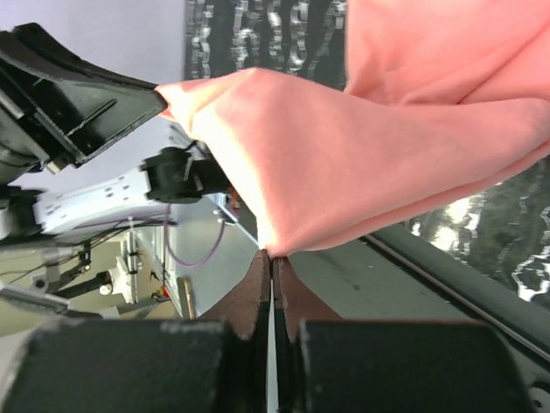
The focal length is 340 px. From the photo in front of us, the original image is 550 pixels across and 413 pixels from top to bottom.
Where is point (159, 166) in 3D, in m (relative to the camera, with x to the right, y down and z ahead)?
(-0.182, -0.063, 0.540)

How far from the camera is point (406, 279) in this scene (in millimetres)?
362

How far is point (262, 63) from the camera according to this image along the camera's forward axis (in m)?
0.51

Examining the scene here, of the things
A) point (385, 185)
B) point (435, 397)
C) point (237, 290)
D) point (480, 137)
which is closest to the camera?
point (435, 397)

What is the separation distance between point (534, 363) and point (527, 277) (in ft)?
0.24

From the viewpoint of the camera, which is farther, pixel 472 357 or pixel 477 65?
pixel 477 65

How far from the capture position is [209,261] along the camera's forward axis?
0.78 metres

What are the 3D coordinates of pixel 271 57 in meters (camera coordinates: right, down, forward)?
(-0.005, -0.214, 0.493)

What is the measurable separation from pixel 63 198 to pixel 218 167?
9.90 inches

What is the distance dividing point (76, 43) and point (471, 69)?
0.69 metres

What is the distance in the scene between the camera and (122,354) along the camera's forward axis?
3.2 cm

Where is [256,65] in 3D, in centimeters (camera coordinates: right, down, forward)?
(-2.8, -21.6, 52.5)

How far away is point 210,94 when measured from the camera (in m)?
0.22

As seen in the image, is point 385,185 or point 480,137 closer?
point 385,185

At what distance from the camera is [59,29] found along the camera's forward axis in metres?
0.63

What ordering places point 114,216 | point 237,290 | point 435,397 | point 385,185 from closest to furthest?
point 435,397
point 237,290
point 385,185
point 114,216

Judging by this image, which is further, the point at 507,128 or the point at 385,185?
the point at 507,128

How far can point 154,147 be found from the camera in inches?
33.57

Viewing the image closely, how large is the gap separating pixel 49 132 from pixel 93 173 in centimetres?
58.1

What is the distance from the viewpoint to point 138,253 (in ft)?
4.73

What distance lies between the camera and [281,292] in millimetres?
93

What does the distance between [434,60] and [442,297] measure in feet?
0.72

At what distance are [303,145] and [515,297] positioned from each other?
23.3cm
